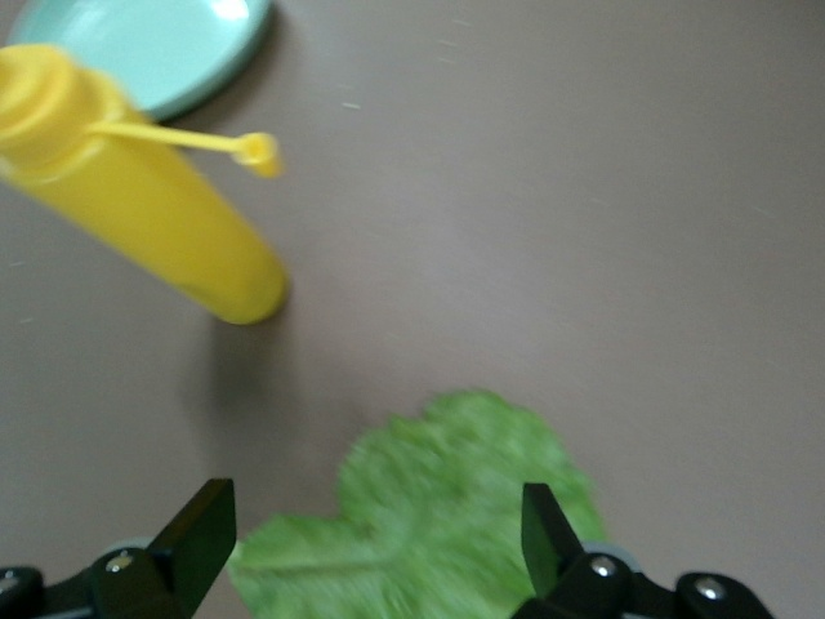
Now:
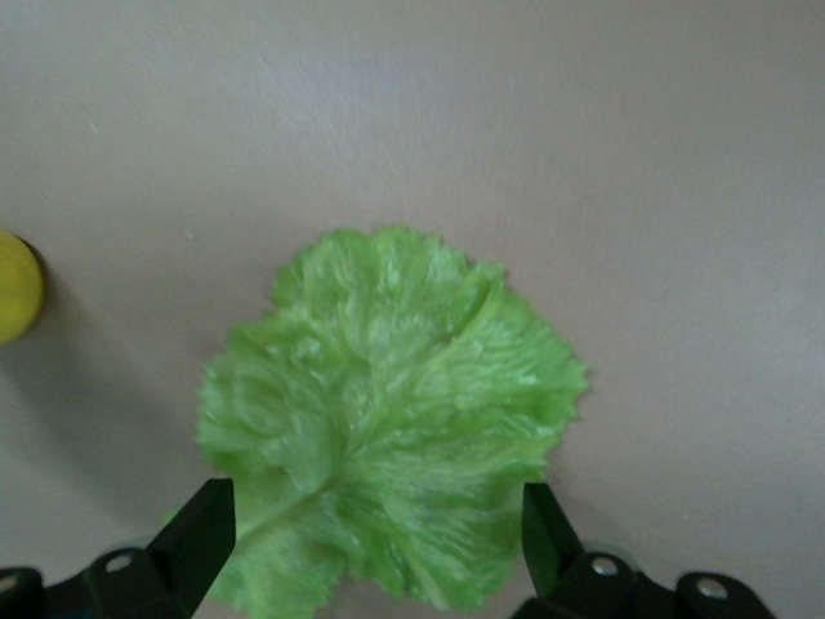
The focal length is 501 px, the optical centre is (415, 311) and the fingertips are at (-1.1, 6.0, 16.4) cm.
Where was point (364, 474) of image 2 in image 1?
[418, 571]
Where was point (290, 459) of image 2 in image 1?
[382, 527]
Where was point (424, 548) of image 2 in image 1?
out of view
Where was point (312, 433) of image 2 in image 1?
[404, 518]
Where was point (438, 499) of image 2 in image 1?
out of view
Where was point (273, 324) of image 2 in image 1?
[413, 427]
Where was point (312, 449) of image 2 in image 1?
[400, 529]
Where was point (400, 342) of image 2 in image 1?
[497, 493]
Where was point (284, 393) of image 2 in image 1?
[404, 480]
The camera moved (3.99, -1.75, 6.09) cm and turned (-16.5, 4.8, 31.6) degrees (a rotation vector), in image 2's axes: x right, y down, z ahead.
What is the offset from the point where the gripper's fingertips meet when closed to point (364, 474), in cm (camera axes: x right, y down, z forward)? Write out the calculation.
In image 1: (418, 571)
Lens distortion: small
Without the rotation = (418, 571) rotated by (16.5, -4.8, -31.6) degrees = (465, 389)
Disparity in x = 465 - 364 = 101 px
Pixels from centre = 465 - 415 = 50 px
Depth = (focal length * move right - pixels from centre * move ahead) / disparity = (501 * 3.99 - 50 * 6.09) / 101 = (1998.99 - 304.5) / 101 = 1694.49 / 101 = 16.8 cm
Right of the camera = (x - centre x) * depth / focal length = (364 - 415) * 16.8 / 501 = -1.7 cm
Down from the camera = (y - centre y) * depth / focal length = (474 - 311) * 16.8 / 501 = 5.5 cm
Offset = (right, down, depth) - fingertips = (-1.7, 5.5, 16.8) - (-1.1, 6.0, 16.4) = (-0.6, -0.5, 0.4) cm
Would the fingertips close on that exact spot? yes
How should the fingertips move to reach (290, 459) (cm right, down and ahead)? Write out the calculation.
In image 1: (382, 527)
Lens distortion: small
Without the rotation = (382, 527) rotated by (16.5, -4.8, -31.6) degrees = (418, 375)
Disparity in x = 418 - 290 = 128 px
Pixels from centre = 418 - 415 = 3 px
Depth = (focal length * move right - pixels from centre * move ahead) / disparity = (501 * 3.99 - 3 * 6.09) / 128 = (1998.99 - 18.27) / 128 = 1980.72 / 128 = 15.5 cm
Right of the camera = (x - centre x) * depth / focal length = (290 - 415) * 15.5 / 501 = -3.9 cm
Down from the camera = (y - centre y) * depth / focal length = (459 - 311) * 15.5 / 501 = 4.6 cm
Offset = (right, down, depth) - fingertips = (-3.9, 4.6, 15.5) - (-1.1, 6.0, 16.4) = (-2.8, -1.4, -0.9) cm
Would the fingertips close on that exact spot? maybe
